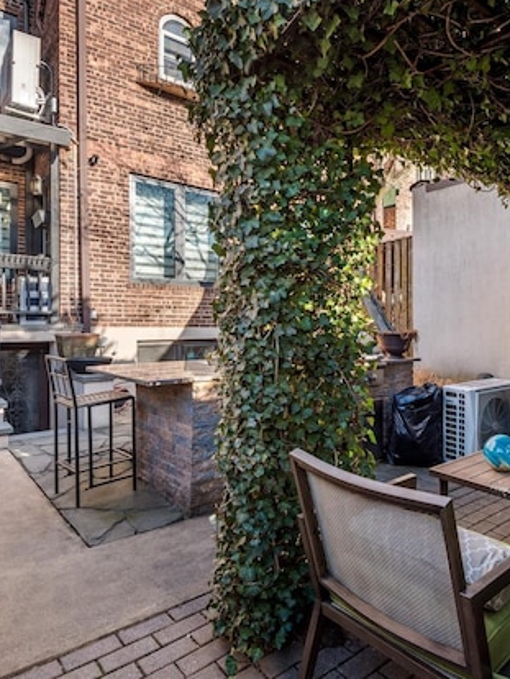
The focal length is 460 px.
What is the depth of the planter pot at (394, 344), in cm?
504.7
